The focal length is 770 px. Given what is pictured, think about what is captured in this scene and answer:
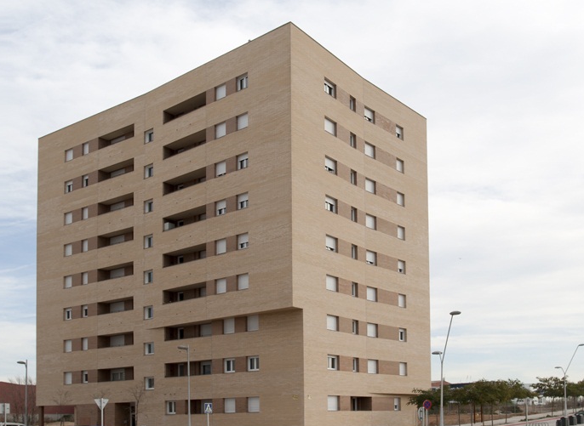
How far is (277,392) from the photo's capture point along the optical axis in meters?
53.9

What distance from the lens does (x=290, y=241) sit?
5329 centimetres

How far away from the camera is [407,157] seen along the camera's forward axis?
7011 cm

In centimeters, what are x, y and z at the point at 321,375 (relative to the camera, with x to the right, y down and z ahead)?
(210, 1161, 5451)

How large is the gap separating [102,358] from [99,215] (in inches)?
516

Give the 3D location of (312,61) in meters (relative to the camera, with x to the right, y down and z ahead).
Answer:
(1.60, -11.56, 58.72)

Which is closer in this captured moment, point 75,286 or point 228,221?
point 228,221

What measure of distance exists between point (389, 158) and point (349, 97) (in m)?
7.44

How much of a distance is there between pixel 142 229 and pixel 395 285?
73.1 ft

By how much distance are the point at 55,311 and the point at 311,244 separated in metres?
31.2

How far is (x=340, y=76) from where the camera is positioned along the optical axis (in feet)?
204

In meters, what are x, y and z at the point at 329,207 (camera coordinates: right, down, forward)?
(2.90, -0.45, 58.52)

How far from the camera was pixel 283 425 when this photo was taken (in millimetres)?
52983

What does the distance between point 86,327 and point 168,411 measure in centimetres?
1373

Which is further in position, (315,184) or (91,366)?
(91,366)

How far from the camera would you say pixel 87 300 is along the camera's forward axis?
7072 cm

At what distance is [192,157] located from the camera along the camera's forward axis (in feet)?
204

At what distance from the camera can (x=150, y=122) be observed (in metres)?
67.8

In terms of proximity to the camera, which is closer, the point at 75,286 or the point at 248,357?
the point at 248,357

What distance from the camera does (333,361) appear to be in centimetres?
5667

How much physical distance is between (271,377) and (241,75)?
23237 mm
